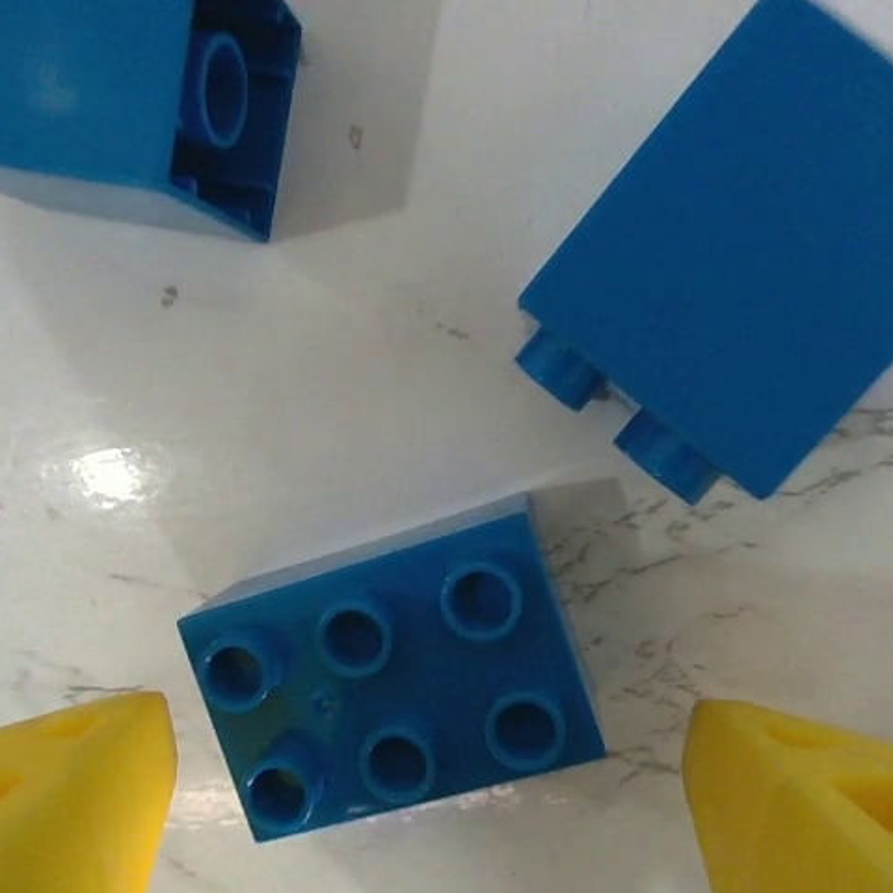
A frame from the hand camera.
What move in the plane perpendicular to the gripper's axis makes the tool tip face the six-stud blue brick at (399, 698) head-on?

4 millimeters left, 8 millimeters up

